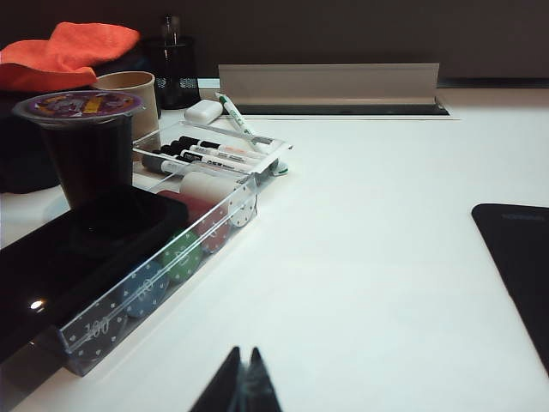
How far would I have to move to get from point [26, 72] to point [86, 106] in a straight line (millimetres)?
The direct distance between point [26, 72] and point [86, 106] works out to 154 millimetres.
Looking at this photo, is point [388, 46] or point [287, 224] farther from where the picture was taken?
Out of point [388, 46] and point [287, 224], the one further from the camera is point [388, 46].
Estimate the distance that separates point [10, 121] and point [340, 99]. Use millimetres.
Between point [10, 121] and point [340, 99], the distance is 477 millimetres.
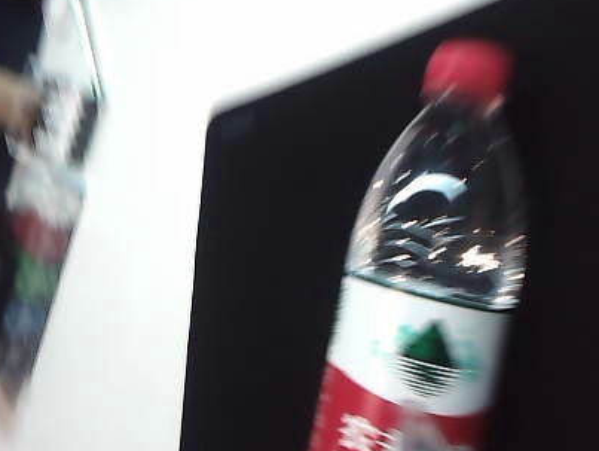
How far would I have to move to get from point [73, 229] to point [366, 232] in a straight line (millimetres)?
The direct distance between point [73, 229] and point [366, 232] works out to 441 millimetres.
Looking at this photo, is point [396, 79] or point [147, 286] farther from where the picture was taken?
Out of point [396, 79] and point [147, 286], the one further from the camera is point [147, 286].
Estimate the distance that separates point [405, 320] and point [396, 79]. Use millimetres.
Between point [405, 320] and point [396, 79], the distance is 157 millimetres.
